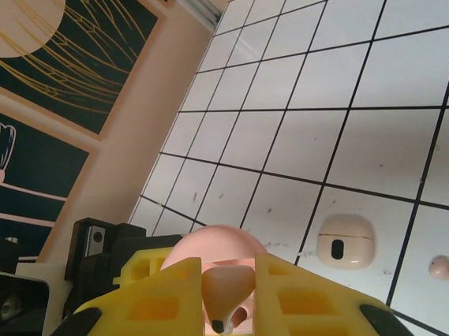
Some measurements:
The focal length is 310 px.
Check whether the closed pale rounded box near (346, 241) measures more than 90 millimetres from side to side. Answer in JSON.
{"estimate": false}
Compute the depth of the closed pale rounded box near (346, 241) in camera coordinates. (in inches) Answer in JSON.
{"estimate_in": 11.6}
